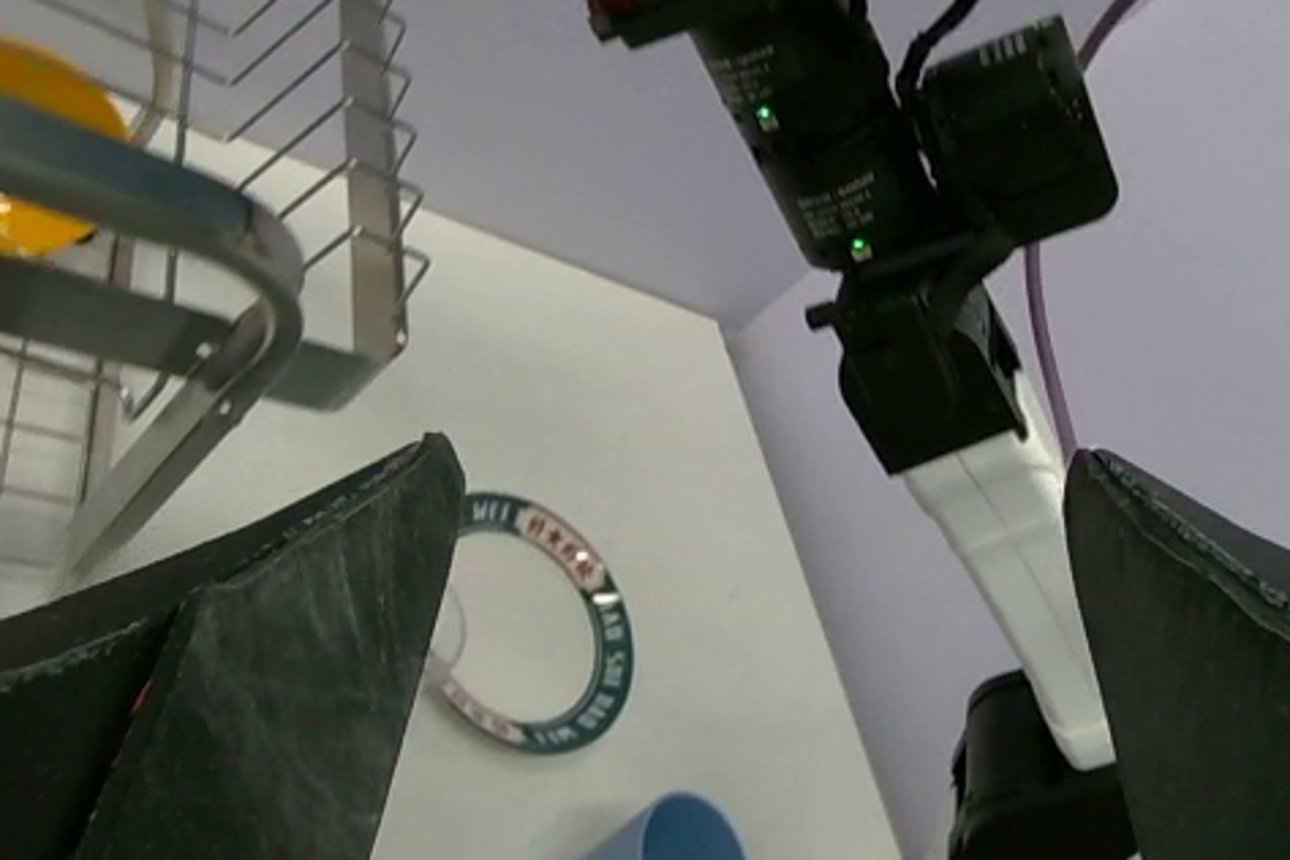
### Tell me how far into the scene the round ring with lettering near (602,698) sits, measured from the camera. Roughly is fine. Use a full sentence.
The round ring with lettering near (602,698) lies at roughly 78 cm from the camera.

